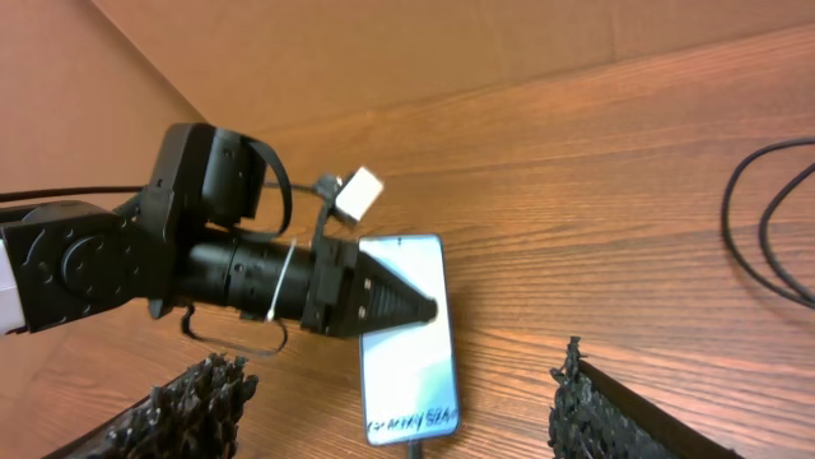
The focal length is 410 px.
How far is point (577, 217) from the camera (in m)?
0.420
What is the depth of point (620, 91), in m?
0.494
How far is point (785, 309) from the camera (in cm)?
29.8
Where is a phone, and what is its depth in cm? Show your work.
Pixel: (405, 352)
Edges: (361, 342), (451, 336)
Apparent size = sqrt((451 - 361)^2 + (342 - 336)^2) = 90 px
Real size: about 7.0 cm
Distance = focal length * real size / apparent size = 410 * 7.0 / 90 = 31.9 cm
